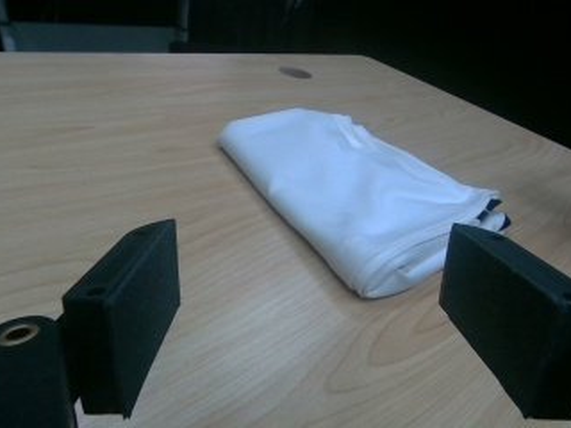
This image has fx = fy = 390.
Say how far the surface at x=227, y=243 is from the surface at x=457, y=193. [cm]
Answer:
19.7
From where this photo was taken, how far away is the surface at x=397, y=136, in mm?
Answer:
446
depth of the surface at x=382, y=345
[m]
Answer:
0.201
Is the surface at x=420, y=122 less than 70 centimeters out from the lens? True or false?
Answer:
True.
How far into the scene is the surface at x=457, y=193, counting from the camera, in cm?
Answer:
31.9
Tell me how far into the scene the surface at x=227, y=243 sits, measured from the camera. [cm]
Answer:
23.9
